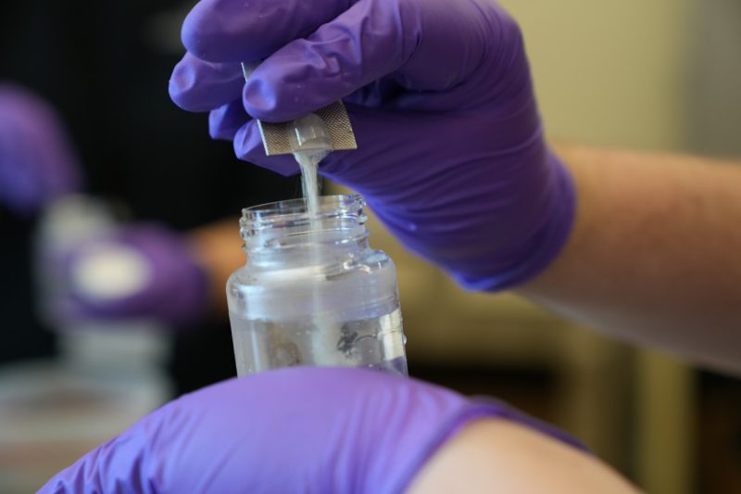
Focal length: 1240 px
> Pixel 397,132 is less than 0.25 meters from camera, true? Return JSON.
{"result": false}
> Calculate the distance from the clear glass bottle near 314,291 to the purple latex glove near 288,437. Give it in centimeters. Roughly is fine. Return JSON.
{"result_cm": 5}
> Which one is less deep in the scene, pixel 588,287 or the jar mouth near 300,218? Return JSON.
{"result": "jar mouth near 300,218"}
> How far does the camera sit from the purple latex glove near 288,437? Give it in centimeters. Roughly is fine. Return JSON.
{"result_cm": 35}
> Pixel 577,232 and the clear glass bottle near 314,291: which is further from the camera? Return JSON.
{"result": "pixel 577,232"}
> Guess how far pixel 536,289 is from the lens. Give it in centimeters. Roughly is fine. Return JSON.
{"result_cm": 51}
